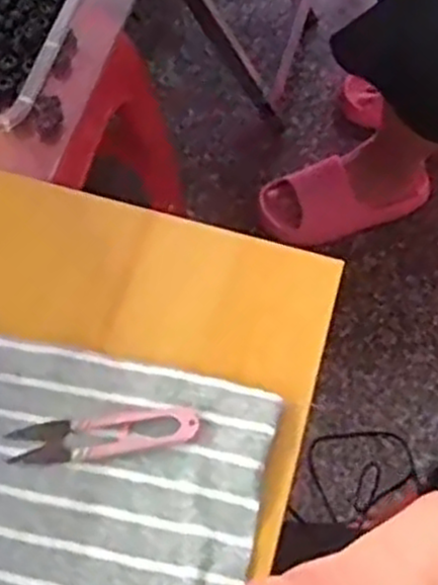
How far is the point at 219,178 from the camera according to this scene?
3.688 ft

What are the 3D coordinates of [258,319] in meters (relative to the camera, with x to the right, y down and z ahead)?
(0.023, 0.015, 0.456)

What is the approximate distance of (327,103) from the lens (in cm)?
119.4

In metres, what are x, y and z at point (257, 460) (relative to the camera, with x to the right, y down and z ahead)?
(0.019, 0.087, 0.406)

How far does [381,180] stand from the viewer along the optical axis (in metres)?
1.029

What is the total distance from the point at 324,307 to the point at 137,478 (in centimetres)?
14.6

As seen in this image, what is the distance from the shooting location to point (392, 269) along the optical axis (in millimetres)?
1076

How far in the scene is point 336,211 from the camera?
1053mm

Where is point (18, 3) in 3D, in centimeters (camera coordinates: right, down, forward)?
(-17.4, -25.1, 63.3)

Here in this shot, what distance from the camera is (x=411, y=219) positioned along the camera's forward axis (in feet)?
3.649

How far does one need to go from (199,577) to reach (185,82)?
0.981 m

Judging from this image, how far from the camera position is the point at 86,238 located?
47.0 centimetres

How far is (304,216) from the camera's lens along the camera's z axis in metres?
1.060

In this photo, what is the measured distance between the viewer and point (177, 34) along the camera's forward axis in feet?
4.029

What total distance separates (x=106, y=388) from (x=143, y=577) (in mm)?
99

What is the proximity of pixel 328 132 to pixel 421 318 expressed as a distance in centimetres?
33.2

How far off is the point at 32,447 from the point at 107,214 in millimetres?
151
